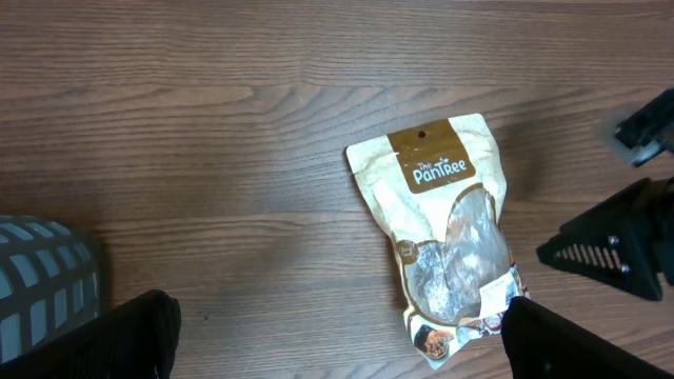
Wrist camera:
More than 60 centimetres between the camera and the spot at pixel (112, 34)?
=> no
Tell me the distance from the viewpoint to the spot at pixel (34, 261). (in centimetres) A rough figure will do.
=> Somewhere near 21 centimetres.
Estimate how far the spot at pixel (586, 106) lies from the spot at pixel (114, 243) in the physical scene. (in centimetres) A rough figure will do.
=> About 51 centimetres apart.
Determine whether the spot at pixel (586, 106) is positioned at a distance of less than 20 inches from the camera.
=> yes
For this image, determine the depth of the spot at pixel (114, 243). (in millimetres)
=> Looks like 311 millimetres.
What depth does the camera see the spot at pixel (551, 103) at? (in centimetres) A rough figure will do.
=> Approximately 38 centimetres.
